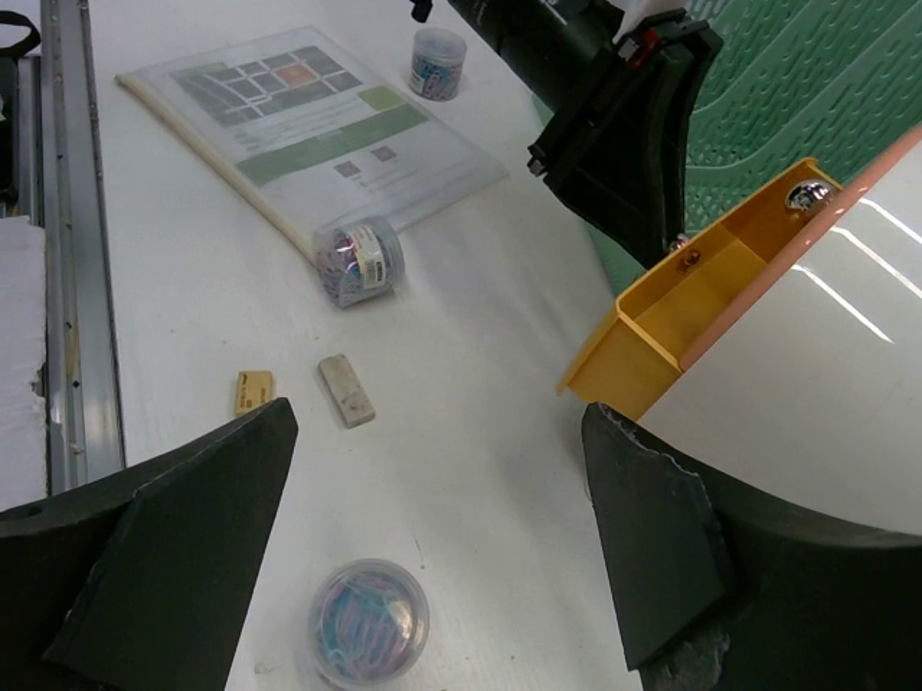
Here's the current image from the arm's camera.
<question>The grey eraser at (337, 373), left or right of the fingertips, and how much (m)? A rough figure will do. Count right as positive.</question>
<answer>-0.08</answer>
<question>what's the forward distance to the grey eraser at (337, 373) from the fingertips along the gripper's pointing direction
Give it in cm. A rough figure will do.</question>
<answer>16</answer>
